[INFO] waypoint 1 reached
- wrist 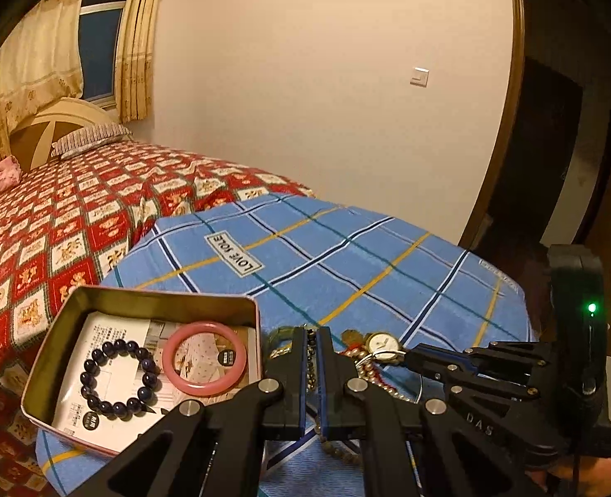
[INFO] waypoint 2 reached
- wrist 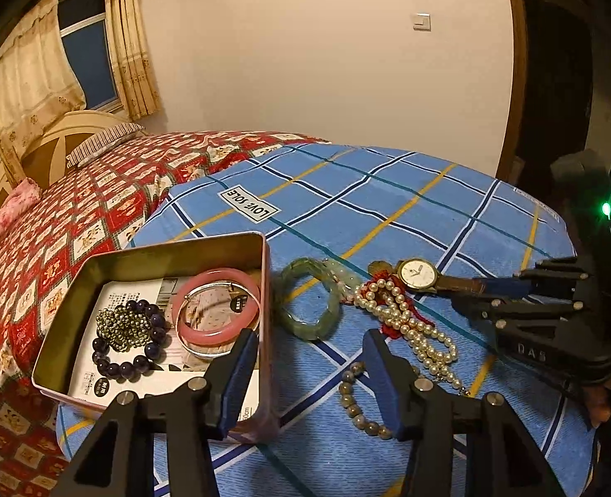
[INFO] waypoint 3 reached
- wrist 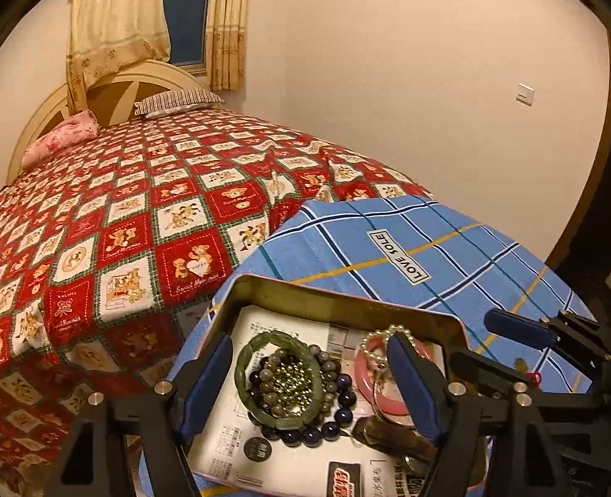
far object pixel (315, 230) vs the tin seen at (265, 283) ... Pixel (315, 230)
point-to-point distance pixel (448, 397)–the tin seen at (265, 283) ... 16.1 cm
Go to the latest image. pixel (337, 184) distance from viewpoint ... 47.6 cm
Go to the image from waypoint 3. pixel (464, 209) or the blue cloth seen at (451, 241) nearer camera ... The blue cloth seen at (451, 241)
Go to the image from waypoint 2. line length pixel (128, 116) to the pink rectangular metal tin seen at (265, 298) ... 229.1 cm
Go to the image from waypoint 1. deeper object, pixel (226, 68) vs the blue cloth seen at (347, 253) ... Pixel (226, 68)
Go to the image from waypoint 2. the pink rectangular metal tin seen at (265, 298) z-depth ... 15.3 cm
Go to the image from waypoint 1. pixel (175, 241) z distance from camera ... 32.6 cm
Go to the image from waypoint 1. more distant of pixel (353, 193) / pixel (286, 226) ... Pixel (353, 193)
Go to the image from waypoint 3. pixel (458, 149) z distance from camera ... 112.0 cm
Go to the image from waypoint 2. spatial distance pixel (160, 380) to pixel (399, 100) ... 139.2 cm
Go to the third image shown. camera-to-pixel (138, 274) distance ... 26.9 cm
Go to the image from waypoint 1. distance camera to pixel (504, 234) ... 161.6 cm
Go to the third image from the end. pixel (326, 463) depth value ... 13.8 cm
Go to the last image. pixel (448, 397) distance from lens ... 6.3 cm
